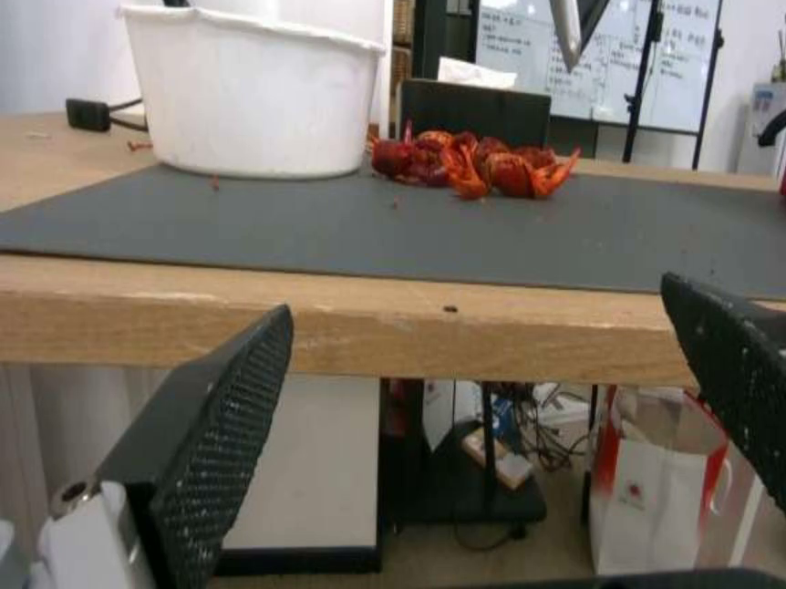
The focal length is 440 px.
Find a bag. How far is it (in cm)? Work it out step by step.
Position in the image: (661, 453)
Opposite edges: (592, 479), (729, 485)
Size in the image = sqrt((729 - 592)**2 + (485 - 479)**2) = 137 px
Physical size ~ 31.4 cm
Depth = focal length * physical size / size in the image = 440 * 31.4 / 137 = 100.8 cm
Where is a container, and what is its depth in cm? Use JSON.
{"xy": [251, 98], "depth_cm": 32.6}
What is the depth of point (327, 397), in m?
0.956
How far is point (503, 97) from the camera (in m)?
0.671
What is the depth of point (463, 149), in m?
0.402
